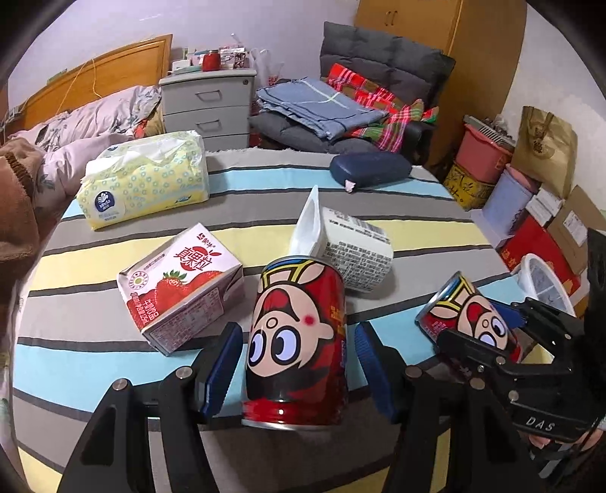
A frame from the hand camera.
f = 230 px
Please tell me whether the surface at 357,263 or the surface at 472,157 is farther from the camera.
Of the surface at 357,263 and the surface at 472,157, the more distant from the viewpoint is the surface at 472,157.

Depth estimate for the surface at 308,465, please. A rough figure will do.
From the look of it, the surface at 308,465 is 0.09 metres from the camera.

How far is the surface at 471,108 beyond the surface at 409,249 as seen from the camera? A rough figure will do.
The additional distance from the camera to the surface at 471,108, beyond the surface at 409,249, is 0.41 metres.

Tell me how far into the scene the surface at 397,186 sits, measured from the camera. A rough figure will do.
Relative to the camera, the surface at 397,186 sits at a depth of 0.29 metres.

